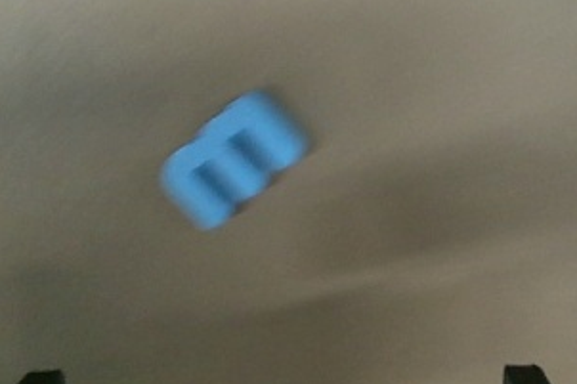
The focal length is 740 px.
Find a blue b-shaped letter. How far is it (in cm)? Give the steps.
Pixel: (253, 142)
Edge pixels: (178, 204), (285, 114)
Span in pixels = √((285 − 178)² + (204 − 114)²) = 140 px
True span ≈ 4.0 cm
Distance from the camera = focal length × true span ÷ span in pixels = 740 × 4.0 ÷ 140 = 21.1 cm
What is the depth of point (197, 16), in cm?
20.8
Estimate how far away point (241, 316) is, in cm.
22.5
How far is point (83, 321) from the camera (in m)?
0.229
